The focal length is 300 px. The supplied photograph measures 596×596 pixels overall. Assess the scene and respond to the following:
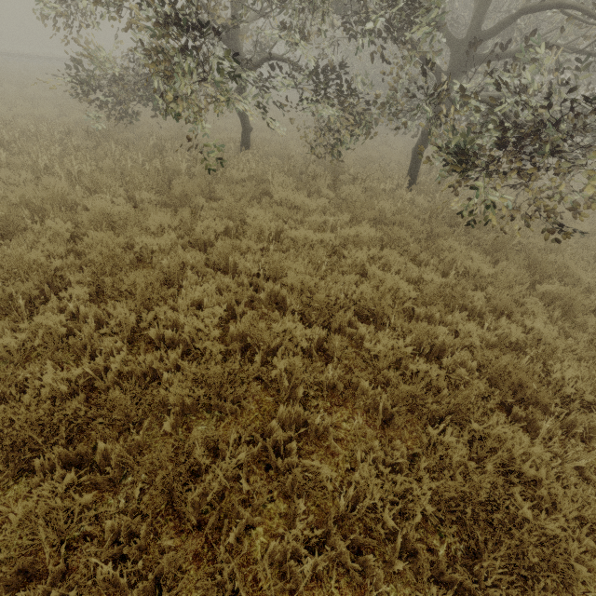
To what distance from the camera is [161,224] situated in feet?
20.2

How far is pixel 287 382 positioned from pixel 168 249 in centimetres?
372

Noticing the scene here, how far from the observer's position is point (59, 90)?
56.5 feet

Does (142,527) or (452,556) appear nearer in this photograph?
(142,527)

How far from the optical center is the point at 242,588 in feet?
7.22

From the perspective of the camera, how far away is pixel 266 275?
5371 mm

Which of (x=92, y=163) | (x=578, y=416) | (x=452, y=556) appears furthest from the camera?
(x=92, y=163)

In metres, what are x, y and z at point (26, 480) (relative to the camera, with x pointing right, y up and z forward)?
(-2.45, -1.64, 2.69)

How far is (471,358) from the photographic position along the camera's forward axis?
4297 millimetres

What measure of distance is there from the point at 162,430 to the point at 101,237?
357 cm

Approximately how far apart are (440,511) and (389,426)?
1039 millimetres

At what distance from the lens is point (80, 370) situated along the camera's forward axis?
3.25 meters

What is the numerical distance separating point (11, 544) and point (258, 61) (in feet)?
36.0

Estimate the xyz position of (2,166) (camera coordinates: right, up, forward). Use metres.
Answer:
(-6.77, 3.02, 6.83)

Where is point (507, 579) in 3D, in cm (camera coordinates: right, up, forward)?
(158, -212, 224)

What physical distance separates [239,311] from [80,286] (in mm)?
2325

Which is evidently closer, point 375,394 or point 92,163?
point 375,394

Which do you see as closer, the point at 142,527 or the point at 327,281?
the point at 142,527

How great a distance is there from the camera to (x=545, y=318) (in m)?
5.16

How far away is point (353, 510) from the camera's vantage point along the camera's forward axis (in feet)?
9.28

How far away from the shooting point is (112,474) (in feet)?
8.66

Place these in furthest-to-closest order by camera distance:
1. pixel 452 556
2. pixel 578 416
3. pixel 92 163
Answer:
1. pixel 92 163
2. pixel 578 416
3. pixel 452 556
